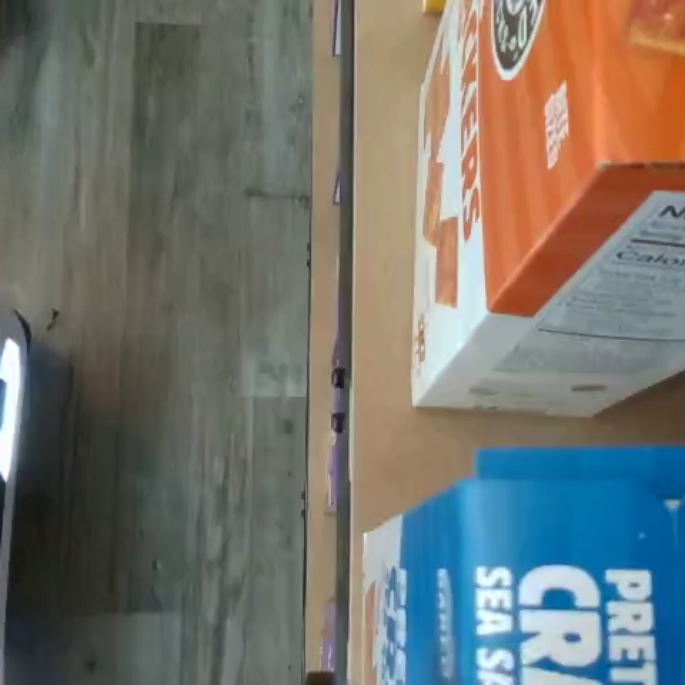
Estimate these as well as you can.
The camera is 32.8 centimeters above the shelf.
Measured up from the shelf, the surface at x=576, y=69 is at 20.0 centimeters.
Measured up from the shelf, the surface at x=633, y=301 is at 14.9 centimeters.
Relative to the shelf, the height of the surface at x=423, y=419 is 0.0 centimeters.
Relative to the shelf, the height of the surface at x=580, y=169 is 20.0 centimeters.
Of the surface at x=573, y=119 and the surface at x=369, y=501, the surface at x=573, y=119 is higher.
